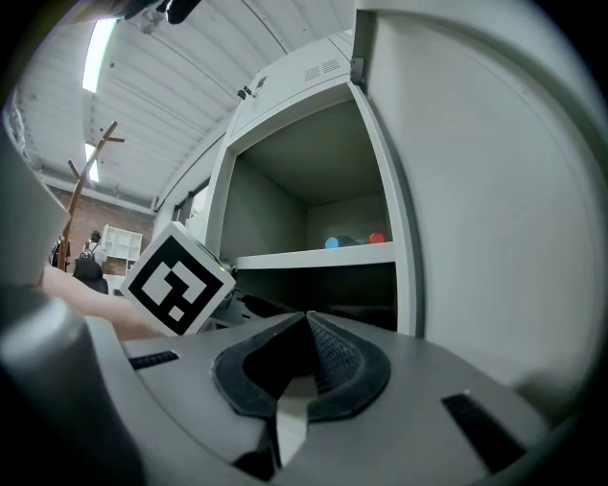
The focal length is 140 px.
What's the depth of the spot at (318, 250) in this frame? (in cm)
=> 17.0cm
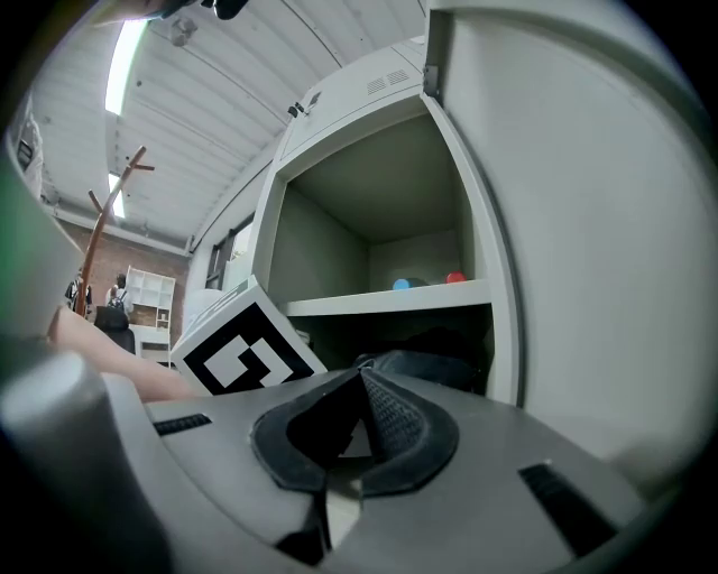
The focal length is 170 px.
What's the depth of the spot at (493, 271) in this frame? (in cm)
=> 7.6cm
